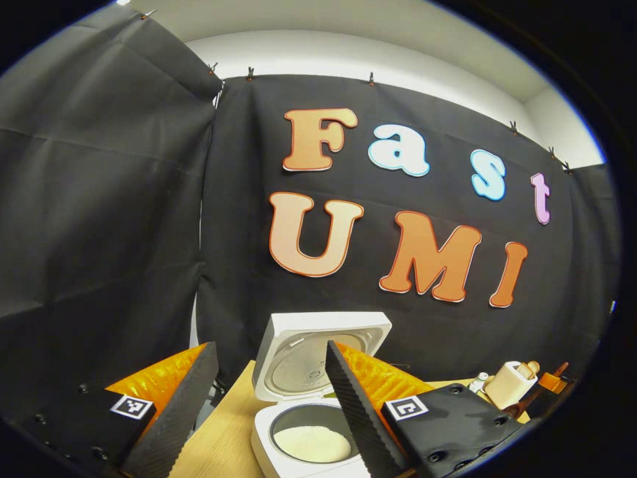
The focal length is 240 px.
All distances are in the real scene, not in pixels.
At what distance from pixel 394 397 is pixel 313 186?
2.519ft

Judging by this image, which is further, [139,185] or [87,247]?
[139,185]

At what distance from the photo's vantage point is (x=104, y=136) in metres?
0.331

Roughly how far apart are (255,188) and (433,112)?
851mm

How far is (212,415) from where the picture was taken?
15.19 inches

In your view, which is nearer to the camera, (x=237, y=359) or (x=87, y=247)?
(x=87, y=247)

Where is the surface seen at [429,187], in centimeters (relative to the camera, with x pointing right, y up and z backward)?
(41.1, 21.1, -76.9)

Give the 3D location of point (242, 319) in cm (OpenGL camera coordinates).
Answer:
(-29.6, -36.9, -85.6)

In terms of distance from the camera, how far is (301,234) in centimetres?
79.0

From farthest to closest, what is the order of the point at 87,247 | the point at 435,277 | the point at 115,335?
the point at 435,277, the point at 115,335, the point at 87,247

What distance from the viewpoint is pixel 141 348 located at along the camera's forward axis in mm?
502

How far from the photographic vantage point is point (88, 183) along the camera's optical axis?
0.317 m

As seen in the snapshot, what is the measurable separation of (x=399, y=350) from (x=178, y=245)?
917 mm

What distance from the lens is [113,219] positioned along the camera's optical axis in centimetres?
41.0

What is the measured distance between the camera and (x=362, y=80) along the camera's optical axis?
800 millimetres

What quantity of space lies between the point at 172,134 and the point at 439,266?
1.041m

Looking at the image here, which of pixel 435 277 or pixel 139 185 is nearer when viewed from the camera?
pixel 139 185

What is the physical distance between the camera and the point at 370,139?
787 mm

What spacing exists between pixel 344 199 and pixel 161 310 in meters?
0.754

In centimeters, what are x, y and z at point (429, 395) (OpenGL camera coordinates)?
(5.2, -7.2, -7.0)

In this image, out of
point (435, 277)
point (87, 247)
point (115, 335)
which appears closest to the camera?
point (87, 247)

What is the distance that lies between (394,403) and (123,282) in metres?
0.674

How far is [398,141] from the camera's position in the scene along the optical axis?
2.566ft
